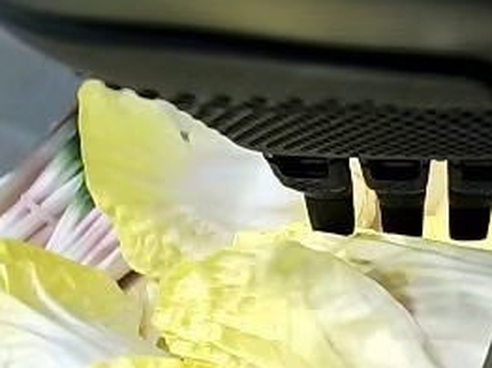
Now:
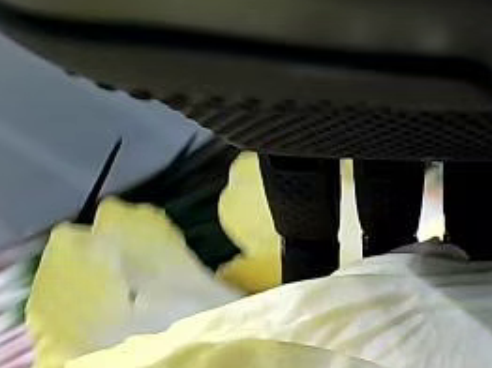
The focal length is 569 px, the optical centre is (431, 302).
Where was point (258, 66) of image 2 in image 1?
on the gripper
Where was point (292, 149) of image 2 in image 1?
on the gripper
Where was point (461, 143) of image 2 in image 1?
on the gripper
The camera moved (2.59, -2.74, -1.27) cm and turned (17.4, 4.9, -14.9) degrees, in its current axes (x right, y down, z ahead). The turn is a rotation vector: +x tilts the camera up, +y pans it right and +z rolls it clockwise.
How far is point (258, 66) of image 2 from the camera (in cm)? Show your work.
Same point in image 1: it moves with the camera, so can't triangulate
Estimated depth: about 6.2 cm
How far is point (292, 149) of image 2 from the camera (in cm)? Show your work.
Same point in image 1: it moves with the camera, so can't triangulate
Estimated depth: about 8.8 cm
